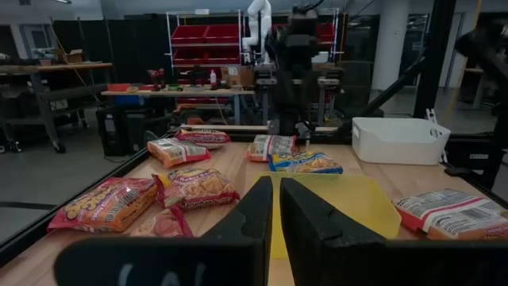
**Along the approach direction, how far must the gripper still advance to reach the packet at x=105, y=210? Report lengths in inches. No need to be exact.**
~9 inches

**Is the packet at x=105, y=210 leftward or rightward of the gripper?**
left

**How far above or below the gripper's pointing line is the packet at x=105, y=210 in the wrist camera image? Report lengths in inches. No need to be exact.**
down: 6 inches

